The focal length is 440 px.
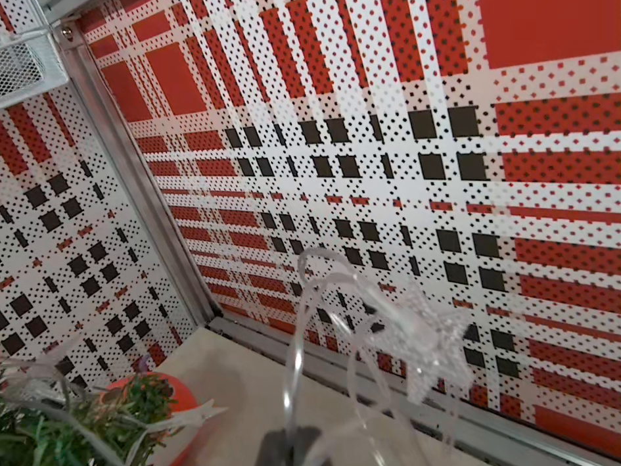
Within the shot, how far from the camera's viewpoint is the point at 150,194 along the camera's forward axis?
62.8 centimetres

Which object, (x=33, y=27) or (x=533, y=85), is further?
(x=33, y=27)

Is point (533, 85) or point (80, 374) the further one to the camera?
point (80, 374)

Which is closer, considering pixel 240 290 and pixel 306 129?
pixel 306 129

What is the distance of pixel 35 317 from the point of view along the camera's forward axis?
56.0 centimetres

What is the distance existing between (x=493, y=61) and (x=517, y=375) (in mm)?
280

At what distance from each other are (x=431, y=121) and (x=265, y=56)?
6.07 inches

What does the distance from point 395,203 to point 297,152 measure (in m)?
0.10

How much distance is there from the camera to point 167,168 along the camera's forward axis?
590 millimetres

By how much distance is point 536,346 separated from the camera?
0.39 metres

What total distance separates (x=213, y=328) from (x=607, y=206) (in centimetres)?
55.9

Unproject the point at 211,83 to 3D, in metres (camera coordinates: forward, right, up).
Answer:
(0.442, -0.102, 0.143)

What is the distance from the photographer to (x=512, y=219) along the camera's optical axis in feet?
1.10

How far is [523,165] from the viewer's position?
1.002 feet

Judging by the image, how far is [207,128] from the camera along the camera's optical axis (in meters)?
0.49

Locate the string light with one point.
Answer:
(425, 334)

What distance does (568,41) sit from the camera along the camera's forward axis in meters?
0.25

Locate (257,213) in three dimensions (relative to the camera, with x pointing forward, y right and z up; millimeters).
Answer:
(525, -63, 23)
